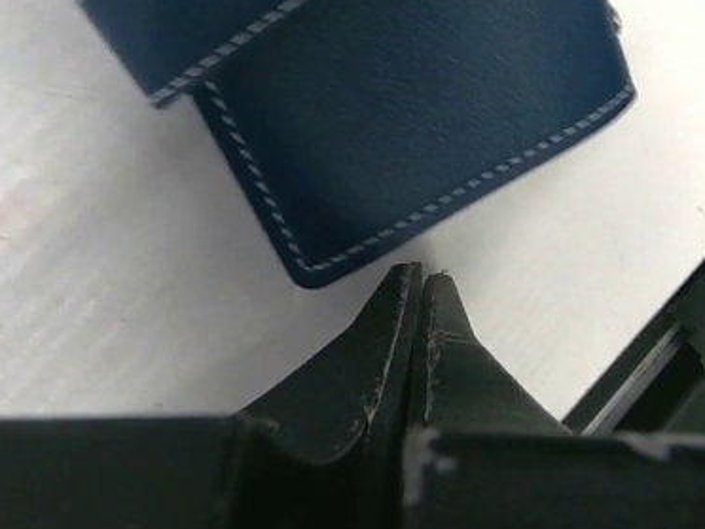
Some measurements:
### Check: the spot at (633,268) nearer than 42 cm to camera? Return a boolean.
true

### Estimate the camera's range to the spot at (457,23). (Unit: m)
I'd say 0.118 m.

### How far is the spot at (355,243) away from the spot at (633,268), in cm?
Looks like 8.1 cm.

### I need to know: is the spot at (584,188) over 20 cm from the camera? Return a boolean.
false

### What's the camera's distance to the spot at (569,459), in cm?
That's 3.2 cm.

